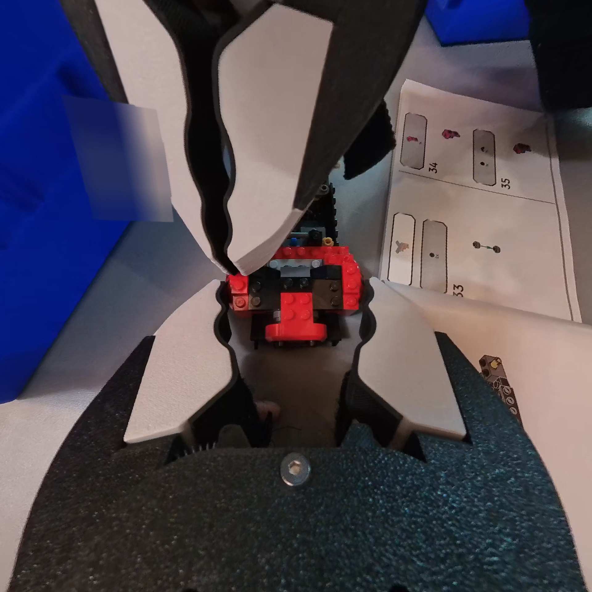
Of point [116, 37] and the instruction sheet near [464, 192], which one is farther from the camera?
Answer: instruction sheet near [464, 192]
Tell me the distance between the camera and the red corner brick near [239, 284]. (in millimetres)
Answer: 124
distance the instruction sheet near [464, 192] and the red corner brick near [239, 284]
(in millimetres)
Answer: 174
How far into the scene is the blue bin near [48, 192], counting from the camera (millimetres)?
Answer: 99
Estimate the distance from the camera to point [576, 304]. (in millimetres)
Answer: 157
